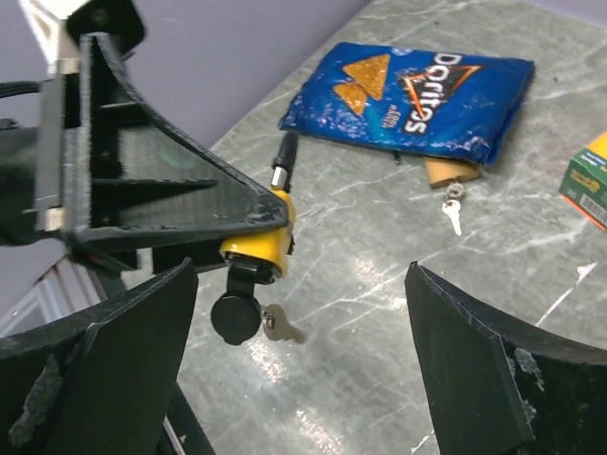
What's the distance to point (x=525, y=441) from the camera position?
6.6 centimeters
From the camera, how far is point (x=116, y=112)?
17.9 centimeters
which is deeper point (x=167, y=343) or point (x=181, y=1)
point (x=181, y=1)
